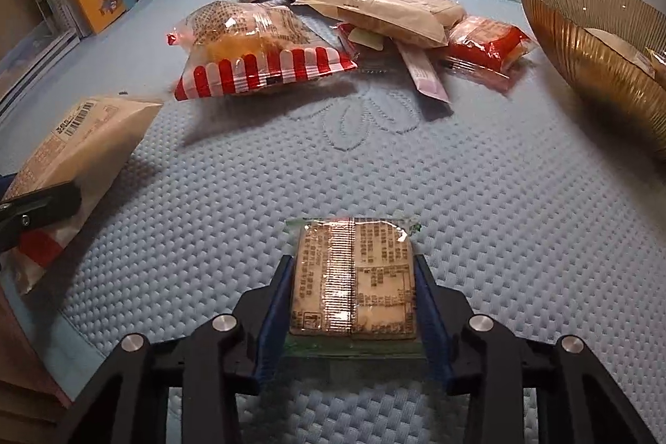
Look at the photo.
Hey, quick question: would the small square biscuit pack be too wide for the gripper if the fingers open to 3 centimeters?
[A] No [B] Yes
B
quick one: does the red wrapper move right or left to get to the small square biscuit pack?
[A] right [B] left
B
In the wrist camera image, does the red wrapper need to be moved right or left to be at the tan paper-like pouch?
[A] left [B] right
A
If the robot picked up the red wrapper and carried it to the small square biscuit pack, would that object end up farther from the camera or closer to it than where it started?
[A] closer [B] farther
A
